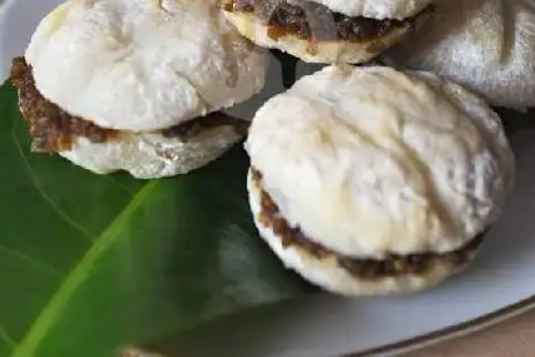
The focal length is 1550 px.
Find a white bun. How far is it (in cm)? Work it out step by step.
Pixel: (381, 162)
Edge pixels: (248, 139), (511, 182)
Apparent span = √((511 − 248)² + (182 − 139)²) = 266 px
Physical span ≈ 7.8 cm
Distance = focal length × physical span / apparent span = 1550 × 7.8 / 266 = 45.5 cm
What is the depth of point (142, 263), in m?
0.471
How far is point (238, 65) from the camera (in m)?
0.488
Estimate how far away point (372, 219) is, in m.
0.440
